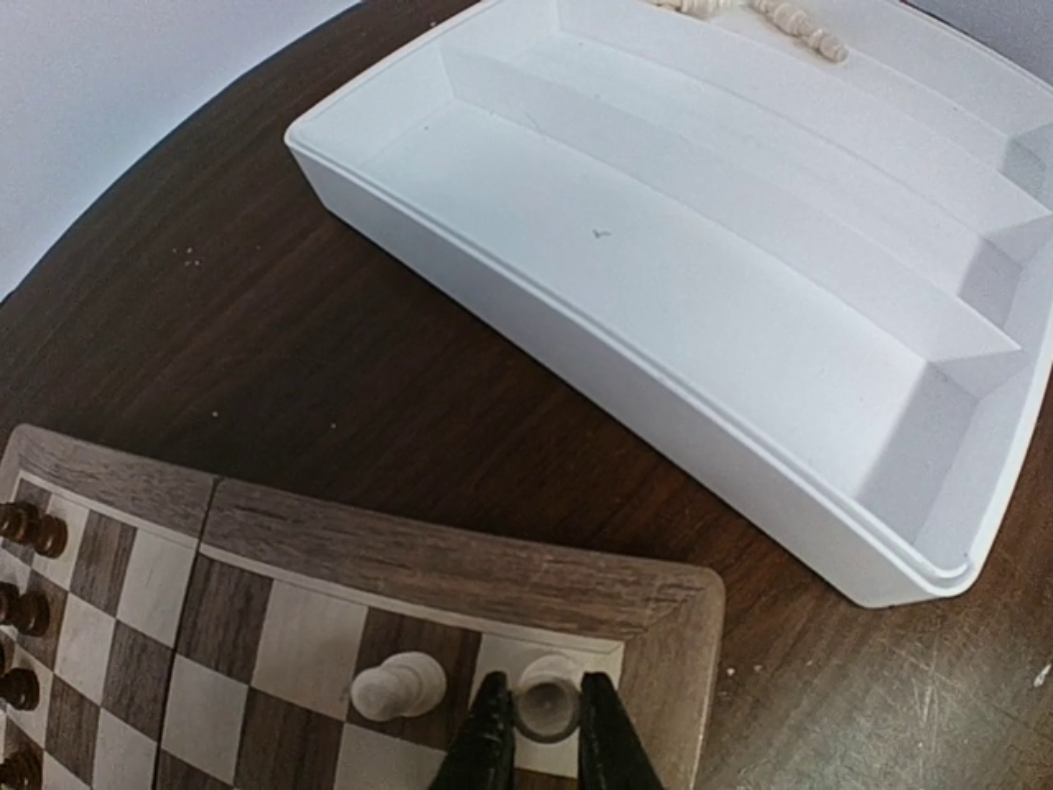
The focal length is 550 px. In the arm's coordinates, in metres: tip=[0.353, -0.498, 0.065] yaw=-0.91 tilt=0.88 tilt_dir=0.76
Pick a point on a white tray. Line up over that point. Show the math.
White tray: at (780, 254)
Spot straight below the gripper: (548, 698)
Gap right in the picture ≈ 0.077 m
Gap up in the picture ≈ 0.134 m
Picture right, in the arm's axes = (cos(yaw), sin(yaw)) = (cos(-0.91), sin(-0.91)) = (0.614, -0.790)
Picture up, in the arm's axes = (-sin(yaw), cos(yaw)) = (0.790, 0.614)
Move = gap right × picture right + gap up × picture up = 0.077 × (0.614, -0.790) + 0.134 × (0.790, 0.614) = (0.153, 0.021) m
New position = tip + move = (0.353, -0.498) + (0.153, 0.021) = (0.506, -0.477) m
Distance to move = √(0.153² + 0.021²) = 0.154 m
Already lined up (within 0.02 m)? 0.154 ≥ 0.02, so no
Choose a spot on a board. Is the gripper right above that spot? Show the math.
Board: at (221, 608)
Spot straight below the gripper: (548, 698)
Gap right in the picture ≈ -0.094 m
Gap up in the picture ≈ 0.014 m
Picture right, in the arm's axes = (cos(yaw), sin(yaw)) = (cos(-0.91), sin(-0.91)) = (0.614, -0.790)
Picture up, in the arm's axes = (-sin(yaw), cos(yaw)) = (0.790, 0.614)
Move = gap right × picture right + gap up × picture up = -0.094 × (0.614, -0.790) + 0.014 × (0.790, 0.614) = (-0.047, 0.083) m
New position = tip + move = (0.353, -0.498) + (-0.047, 0.083) = (0.306, -0.415) m
Distance to move = √((-0.047)² + 0.083²) = 0.095 m
Lined up (within 0.02 m)? 0.095 ≥ 0.02, so no
